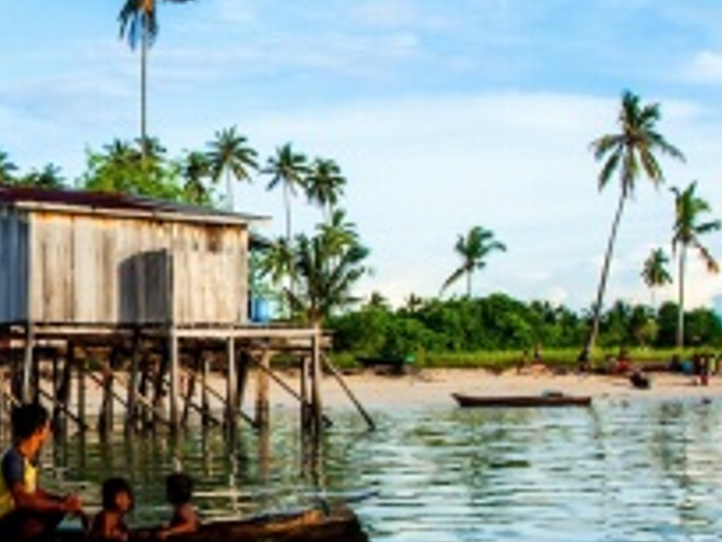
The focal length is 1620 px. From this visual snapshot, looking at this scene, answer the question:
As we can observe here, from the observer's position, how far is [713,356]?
78128mm

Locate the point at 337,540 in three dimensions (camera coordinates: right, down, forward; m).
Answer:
(-0.24, 2.62, 16.01)

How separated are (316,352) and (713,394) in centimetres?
3146

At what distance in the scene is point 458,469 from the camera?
29.5 meters

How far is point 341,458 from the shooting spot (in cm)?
3382

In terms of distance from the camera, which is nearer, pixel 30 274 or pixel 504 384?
pixel 30 274

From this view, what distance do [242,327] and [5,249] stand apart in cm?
619

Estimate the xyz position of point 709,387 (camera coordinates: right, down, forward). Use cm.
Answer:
(1411, 488, 7169)

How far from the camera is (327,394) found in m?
60.2

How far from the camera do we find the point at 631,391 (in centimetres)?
6839

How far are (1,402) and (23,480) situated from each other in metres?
25.0

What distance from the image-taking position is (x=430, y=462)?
103 ft

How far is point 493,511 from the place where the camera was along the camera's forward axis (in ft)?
71.0

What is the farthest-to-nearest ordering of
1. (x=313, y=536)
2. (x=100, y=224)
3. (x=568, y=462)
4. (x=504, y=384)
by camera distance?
1. (x=504, y=384)
2. (x=100, y=224)
3. (x=568, y=462)
4. (x=313, y=536)

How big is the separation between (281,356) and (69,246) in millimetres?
9091

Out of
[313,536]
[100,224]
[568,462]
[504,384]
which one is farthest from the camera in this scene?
[504,384]

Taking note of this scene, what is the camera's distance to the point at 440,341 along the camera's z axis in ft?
264

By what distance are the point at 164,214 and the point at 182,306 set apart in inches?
92.1

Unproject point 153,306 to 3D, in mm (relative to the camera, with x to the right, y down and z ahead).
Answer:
(-4968, 856, 38992)

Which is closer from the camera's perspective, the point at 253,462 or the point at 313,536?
the point at 313,536

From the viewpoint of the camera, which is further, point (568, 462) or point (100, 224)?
point (100, 224)

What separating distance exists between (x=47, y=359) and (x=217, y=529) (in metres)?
27.0

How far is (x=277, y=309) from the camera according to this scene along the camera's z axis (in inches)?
2974
